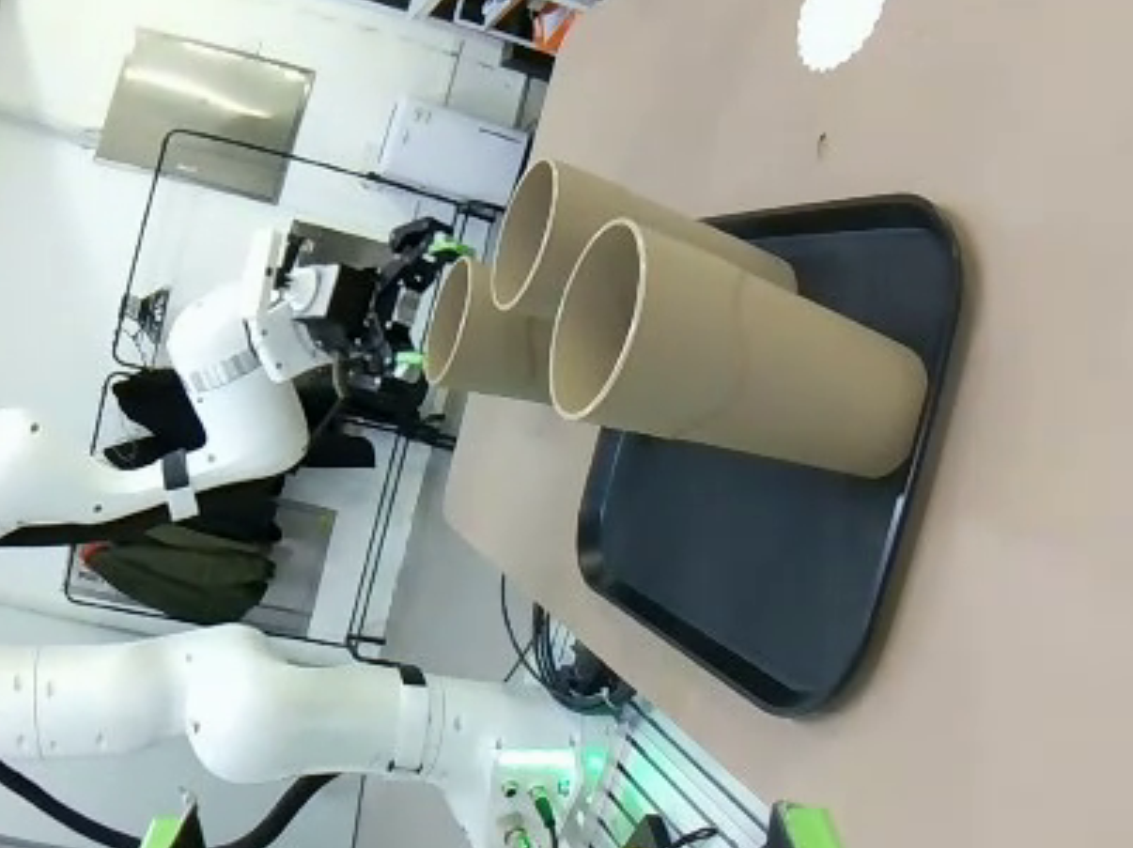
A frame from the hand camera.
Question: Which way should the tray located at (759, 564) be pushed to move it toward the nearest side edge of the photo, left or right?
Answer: right

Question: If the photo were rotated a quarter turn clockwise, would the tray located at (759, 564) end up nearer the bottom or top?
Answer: bottom

